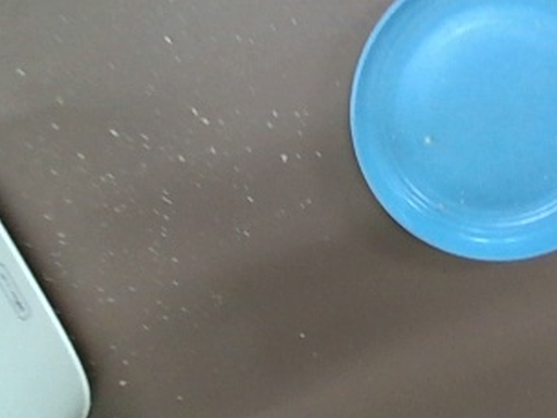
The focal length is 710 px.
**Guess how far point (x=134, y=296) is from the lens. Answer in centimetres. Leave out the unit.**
51.2

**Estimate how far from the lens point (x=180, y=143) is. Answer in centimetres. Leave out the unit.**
48.1

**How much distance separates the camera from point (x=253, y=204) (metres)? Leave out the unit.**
0.487

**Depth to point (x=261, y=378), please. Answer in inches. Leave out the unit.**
20.5

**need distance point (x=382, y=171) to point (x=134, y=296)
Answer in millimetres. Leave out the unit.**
191

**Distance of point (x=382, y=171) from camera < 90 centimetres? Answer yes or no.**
yes

